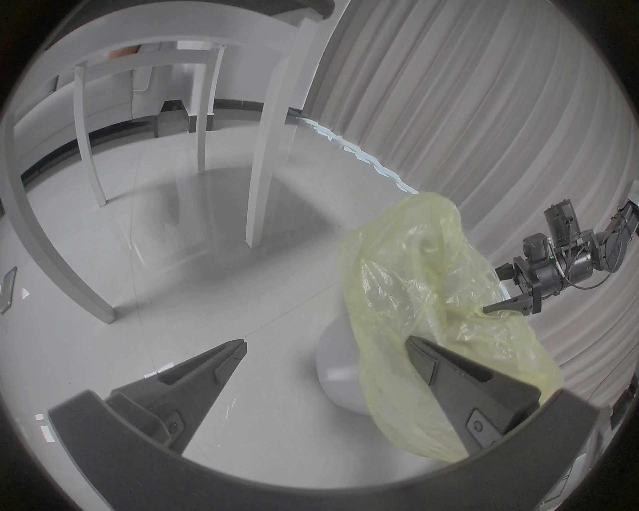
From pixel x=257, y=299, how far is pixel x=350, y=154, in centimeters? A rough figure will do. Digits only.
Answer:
136
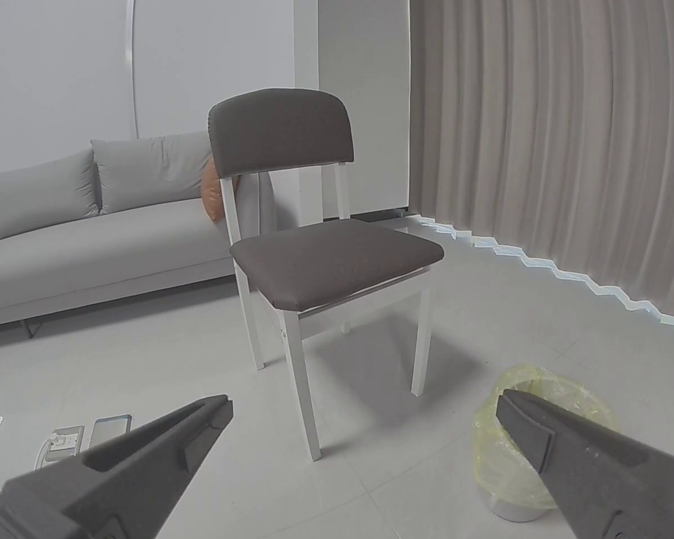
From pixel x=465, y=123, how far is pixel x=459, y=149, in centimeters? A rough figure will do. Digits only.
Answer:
20
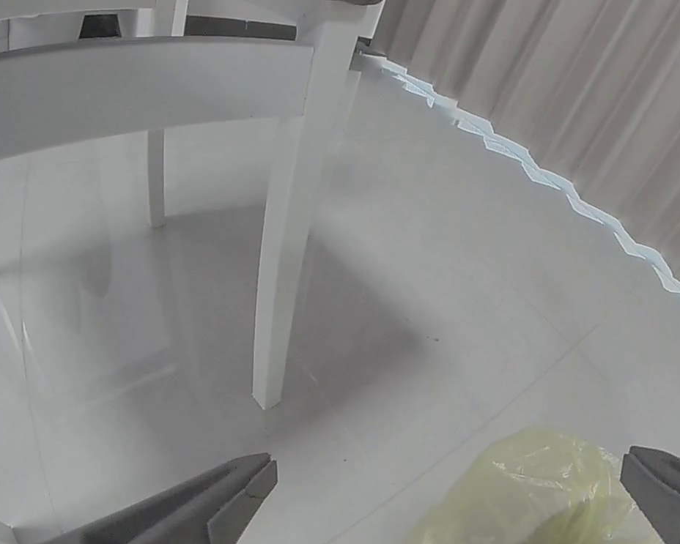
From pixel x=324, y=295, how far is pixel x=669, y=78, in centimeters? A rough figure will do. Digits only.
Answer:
121
